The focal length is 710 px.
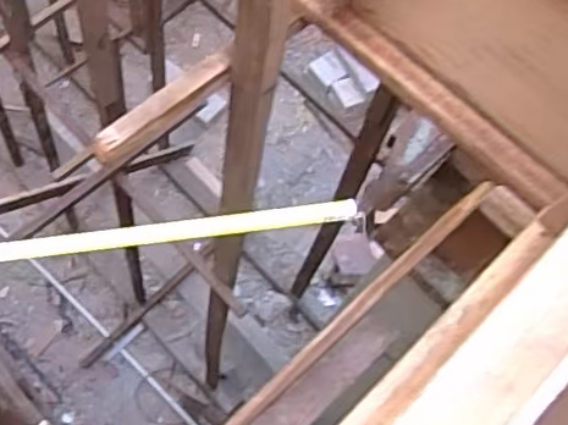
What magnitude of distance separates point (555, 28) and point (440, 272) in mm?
790

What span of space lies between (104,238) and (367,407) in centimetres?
59.2

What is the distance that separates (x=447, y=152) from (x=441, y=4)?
0.275m

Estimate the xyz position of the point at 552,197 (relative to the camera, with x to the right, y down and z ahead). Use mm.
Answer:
(381, -26, 1079)

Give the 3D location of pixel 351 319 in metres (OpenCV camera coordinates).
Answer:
(0.093, 0.152, 1.066)

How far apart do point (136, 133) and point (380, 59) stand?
405 mm

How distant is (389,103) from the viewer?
2.191 m

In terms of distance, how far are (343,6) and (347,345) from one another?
1.768 ft

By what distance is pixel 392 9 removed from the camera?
111.7cm

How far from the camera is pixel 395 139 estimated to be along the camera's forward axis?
220.1 cm

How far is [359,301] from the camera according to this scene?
3.549 ft

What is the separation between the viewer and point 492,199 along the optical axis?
113.5cm

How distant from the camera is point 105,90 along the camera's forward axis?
1.750 m

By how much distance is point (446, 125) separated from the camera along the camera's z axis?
1134 mm

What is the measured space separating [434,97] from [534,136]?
15.3cm

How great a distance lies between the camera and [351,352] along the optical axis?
3.372 ft

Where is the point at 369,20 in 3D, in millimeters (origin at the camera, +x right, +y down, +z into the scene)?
(138, -316, 1159)

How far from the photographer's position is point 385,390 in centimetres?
95.8
